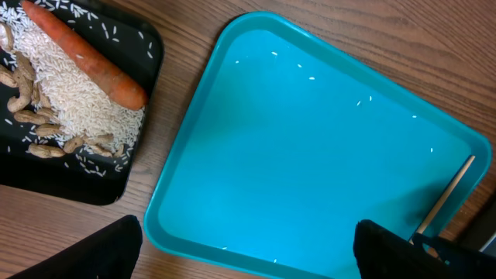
Input: What is the projected distance from the fingertips to the teal tray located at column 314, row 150 along the approach direction? Use mm.
Output: 209
Input: State whether the carrot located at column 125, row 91 appears left or right of the gripper.
Output: left
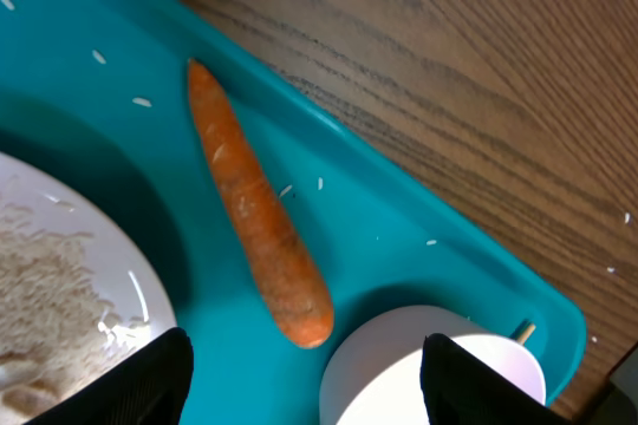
Input: What is the projected distance from the fingertips to the white plate located at column 124, row 279 along the approach direction? Use mm.
Output: 63
Input: State whether the teal tray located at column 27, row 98 appears left or right of the gripper.
Output: left
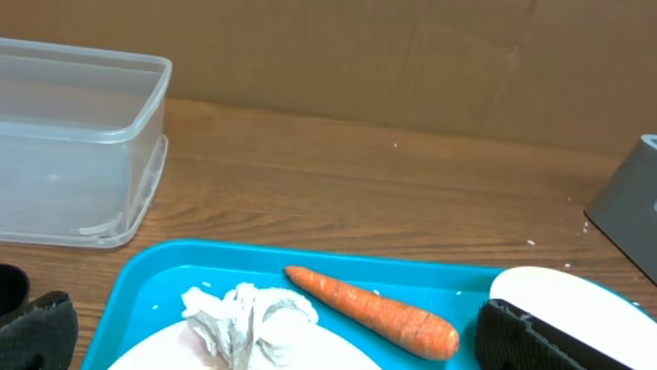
Input: What is the projected distance from the fingertips to the carrot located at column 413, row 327 along the approach direction? Use mm.
Output: 130
Input: State whether the teal tray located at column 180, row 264 appears left or right of the gripper.
Output: left
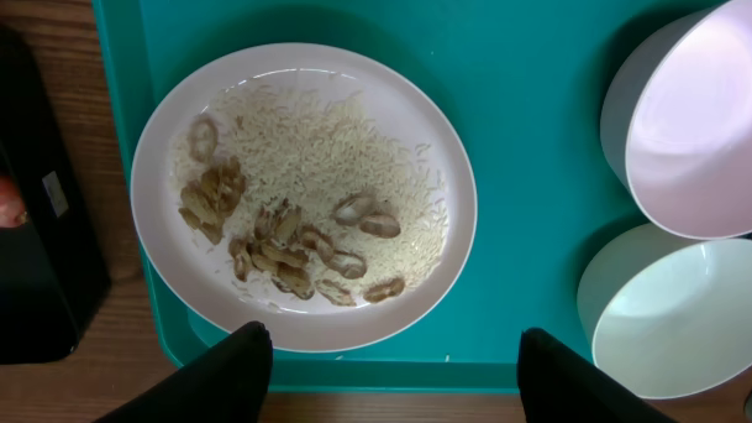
Input: What is the projected distance from the fingertips to the teal tray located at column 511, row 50 along the approach direction? Use mm.
Output: 153
Input: State whether the top bowl located at column 695, row 114 appears left or right of the gripper.
Output: right
